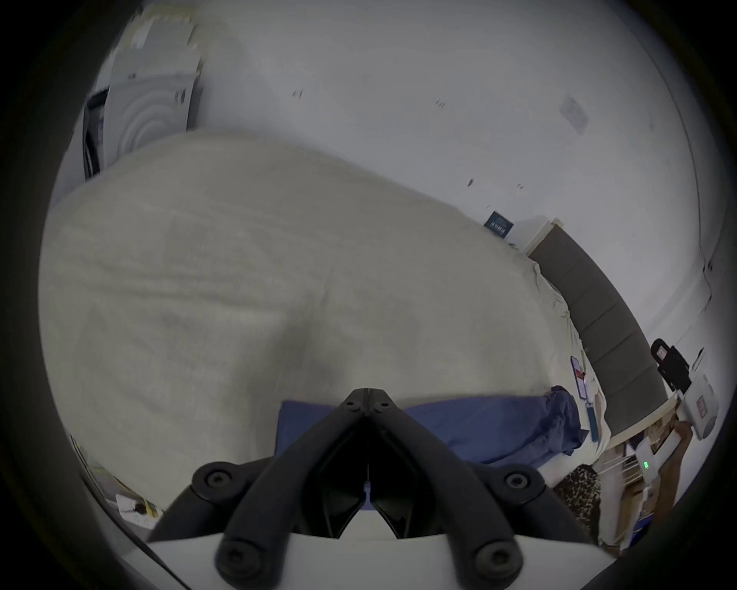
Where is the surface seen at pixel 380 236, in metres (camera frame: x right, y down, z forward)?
(0.027, -0.135, 0.485)

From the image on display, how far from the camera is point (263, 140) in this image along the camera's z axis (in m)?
0.735

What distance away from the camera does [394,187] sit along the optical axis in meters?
0.853

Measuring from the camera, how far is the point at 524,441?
241 mm

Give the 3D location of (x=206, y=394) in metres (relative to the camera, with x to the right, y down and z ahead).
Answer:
(-0.165, 0.101, 0.166)

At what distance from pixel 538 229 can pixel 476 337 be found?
48.17 inches

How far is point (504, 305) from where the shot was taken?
54.0 centimetres

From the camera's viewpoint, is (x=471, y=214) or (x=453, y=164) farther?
(x=471, y=214)

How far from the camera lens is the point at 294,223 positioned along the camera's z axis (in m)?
0.395

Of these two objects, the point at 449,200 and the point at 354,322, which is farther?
the point at 449,200

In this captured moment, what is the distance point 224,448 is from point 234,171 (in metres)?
0.619

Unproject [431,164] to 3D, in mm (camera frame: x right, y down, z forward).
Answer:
(312, -659, 934)

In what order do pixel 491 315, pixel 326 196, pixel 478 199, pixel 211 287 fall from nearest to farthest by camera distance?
pixel 211 287 < pixel 491 315 < pixel 326 196 < pixel 478 199

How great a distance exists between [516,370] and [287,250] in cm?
52.1

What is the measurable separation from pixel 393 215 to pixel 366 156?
56.9 cm

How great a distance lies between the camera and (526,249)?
116.7 cm

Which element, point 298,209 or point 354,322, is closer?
point 354,322

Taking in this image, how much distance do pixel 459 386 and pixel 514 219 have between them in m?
1.223

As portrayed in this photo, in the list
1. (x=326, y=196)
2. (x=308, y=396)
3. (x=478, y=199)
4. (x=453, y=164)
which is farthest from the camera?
(x=478, y=199)

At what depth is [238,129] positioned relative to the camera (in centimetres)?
80.0

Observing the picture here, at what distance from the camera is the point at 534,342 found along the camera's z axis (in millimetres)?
491

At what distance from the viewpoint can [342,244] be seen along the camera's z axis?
0.409 m

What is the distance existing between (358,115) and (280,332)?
3.411ft
